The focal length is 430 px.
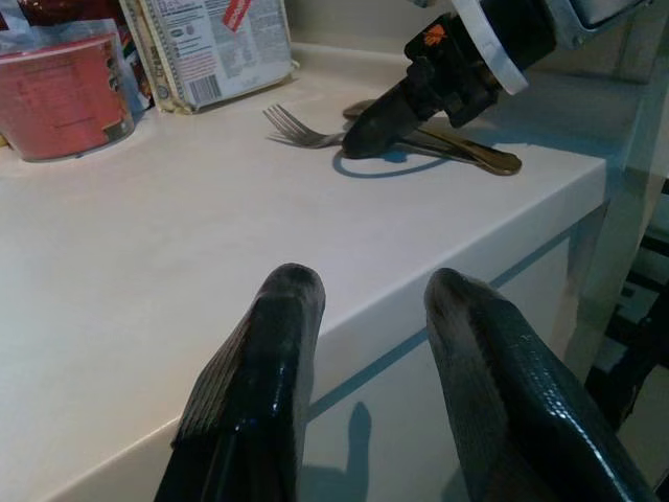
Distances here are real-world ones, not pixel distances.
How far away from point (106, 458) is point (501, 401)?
0.126 meters

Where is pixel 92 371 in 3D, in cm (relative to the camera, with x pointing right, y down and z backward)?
(-9.4, 4.6, -16.1)

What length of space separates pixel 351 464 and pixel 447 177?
0.182m

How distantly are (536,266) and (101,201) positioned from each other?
302 mm

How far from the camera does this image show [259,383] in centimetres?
6.3

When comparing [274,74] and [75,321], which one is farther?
[274,74]

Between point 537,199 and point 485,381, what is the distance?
7.36 inches

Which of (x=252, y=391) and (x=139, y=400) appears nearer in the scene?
(x=252, y=391)

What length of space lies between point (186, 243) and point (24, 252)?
10.0 centimetres

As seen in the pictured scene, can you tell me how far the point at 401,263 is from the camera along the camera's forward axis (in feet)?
0.639

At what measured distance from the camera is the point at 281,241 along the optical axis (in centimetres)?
22.1

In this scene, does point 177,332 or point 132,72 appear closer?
point 177,332

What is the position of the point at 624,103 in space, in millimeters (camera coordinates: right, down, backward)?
(173, -91, -257)

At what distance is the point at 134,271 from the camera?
21.3 cm

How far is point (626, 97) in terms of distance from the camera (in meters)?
0.255

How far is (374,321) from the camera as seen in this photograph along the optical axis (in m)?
0.179

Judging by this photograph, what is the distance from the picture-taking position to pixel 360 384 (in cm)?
22.4

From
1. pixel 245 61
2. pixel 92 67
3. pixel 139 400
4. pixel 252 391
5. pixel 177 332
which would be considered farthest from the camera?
pixel 245 61

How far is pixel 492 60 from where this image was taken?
0.221 m

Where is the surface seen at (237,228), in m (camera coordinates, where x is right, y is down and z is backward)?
(-0.057, -0.013, -0.237)

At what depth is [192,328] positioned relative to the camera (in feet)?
0.570

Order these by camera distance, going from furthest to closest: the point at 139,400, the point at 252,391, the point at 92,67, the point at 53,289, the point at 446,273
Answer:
1. the point at 92,67
2. the point at 53,289
3. the point at 139,400
4. the point at 446,273
5. the point at 252,391

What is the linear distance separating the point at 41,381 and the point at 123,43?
15.61 inches
